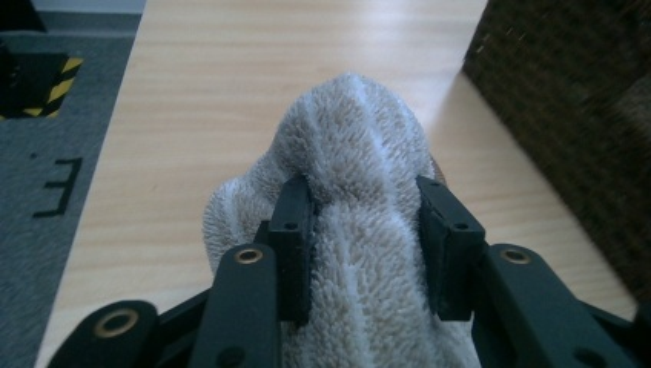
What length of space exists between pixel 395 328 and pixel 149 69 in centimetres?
28.5

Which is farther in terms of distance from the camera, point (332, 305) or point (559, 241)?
point (559, 241)

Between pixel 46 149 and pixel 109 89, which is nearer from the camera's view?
pixel 46 149

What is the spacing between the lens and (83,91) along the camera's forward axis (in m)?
1.101

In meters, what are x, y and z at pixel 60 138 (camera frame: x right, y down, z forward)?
(-0.775, -0.131, 0.969)

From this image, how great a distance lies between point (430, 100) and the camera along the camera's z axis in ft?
0.963

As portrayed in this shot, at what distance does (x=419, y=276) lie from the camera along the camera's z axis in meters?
0.084

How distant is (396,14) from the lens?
394mm

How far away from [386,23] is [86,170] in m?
0.915

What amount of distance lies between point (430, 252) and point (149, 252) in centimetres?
15.5

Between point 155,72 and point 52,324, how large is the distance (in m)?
0.198

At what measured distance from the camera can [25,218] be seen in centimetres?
80.5

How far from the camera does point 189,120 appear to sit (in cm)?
24.3

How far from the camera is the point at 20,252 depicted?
0.755 meters

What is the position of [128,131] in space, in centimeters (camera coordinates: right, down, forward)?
(-13.6, -3.6, 22.9)

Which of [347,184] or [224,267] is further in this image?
[347,184]

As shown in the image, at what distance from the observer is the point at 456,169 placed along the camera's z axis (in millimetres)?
244
